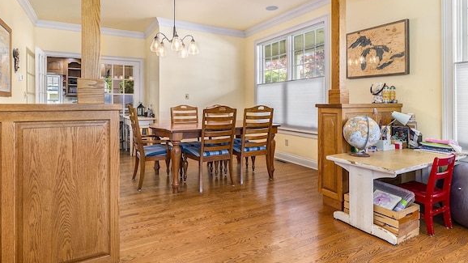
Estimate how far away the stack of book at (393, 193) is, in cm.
224.0
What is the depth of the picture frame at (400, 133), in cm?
286.9
